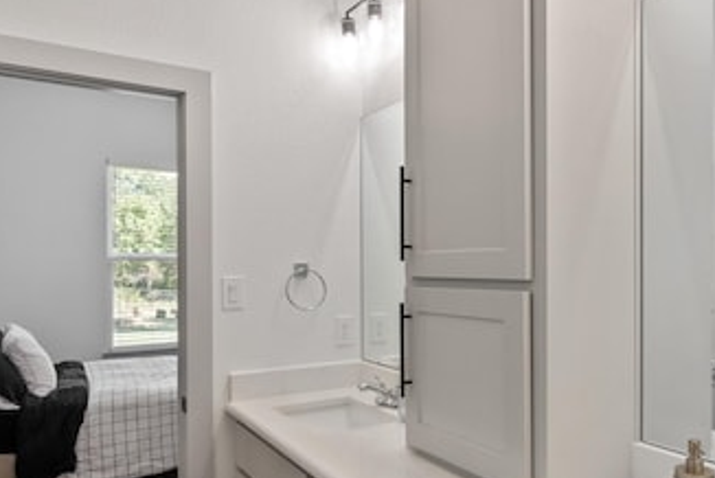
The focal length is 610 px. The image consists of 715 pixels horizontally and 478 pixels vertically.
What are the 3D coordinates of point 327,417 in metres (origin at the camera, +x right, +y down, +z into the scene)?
(-0.10, 0.67, 2.26)

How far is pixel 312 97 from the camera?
8.15 feet

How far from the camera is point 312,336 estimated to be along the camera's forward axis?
2437 millimetres

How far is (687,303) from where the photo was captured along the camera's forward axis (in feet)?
4.14

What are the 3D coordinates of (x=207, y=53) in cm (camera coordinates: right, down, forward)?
(-51, -65, 232)

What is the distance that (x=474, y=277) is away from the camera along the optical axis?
1383 mm

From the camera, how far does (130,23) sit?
87.3 inches

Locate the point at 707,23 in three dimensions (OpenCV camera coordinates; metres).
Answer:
(0.74, -0.45, 1.22)

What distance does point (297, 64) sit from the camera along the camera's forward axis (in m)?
2.47

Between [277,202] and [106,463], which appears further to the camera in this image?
[106,463]

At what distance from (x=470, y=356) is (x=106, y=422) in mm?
2809

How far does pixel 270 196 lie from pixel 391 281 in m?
0.56

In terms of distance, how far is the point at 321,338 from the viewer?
8.05 feet

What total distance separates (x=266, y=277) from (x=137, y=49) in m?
0.88

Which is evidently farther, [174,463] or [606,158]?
[174,463]

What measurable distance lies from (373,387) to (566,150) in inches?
54.4

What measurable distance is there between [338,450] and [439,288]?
53cm

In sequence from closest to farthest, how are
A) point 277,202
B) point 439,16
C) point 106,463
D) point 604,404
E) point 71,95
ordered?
1. point 604,404
2. point 439,16
3. point 277,202
4. point 106,463
5. point 71,95

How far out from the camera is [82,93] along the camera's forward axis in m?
5.36

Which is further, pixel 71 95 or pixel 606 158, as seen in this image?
pixel 71 95

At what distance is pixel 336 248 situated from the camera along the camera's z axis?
2.50 m

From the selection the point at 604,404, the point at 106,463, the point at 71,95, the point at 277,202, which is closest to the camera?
the point at 604,404

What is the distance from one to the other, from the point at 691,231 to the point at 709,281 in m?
0.12
